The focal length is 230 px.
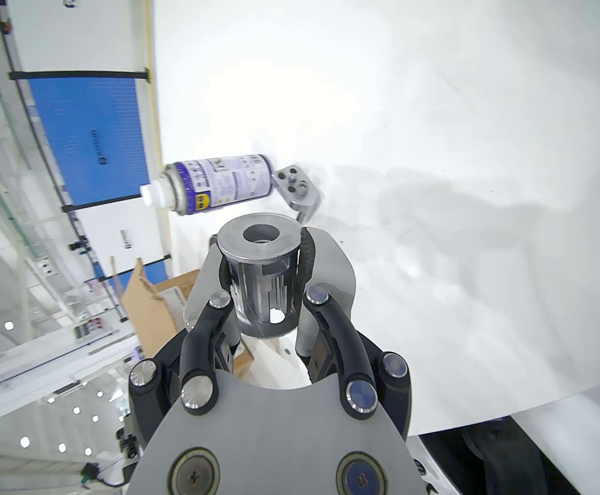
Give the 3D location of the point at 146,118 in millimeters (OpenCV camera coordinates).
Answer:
(-1589, -1416, 2486)

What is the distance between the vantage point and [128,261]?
3.557m

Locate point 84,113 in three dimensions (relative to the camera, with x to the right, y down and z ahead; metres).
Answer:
(-1.987, -1.286, 2.095)

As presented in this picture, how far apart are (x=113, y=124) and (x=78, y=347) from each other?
4175mm

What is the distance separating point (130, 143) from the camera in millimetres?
2536

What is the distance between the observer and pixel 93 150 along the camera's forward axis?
2.343 m

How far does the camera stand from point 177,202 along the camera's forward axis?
6.81 inches

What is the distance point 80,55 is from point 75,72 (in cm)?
15.6

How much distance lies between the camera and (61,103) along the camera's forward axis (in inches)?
75.79

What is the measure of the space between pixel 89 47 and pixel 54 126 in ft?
2.625

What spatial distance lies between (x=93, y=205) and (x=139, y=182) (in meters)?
0.580

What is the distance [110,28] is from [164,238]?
2.682 metres

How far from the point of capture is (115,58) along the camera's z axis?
197.7cm

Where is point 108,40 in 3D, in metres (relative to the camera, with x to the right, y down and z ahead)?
(-1.614, -1.852, 1.854)

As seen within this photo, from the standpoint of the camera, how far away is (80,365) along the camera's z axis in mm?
3923

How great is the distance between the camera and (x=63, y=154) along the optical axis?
7.174 feet

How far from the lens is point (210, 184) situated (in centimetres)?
18.0

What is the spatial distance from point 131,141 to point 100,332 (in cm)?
391.9
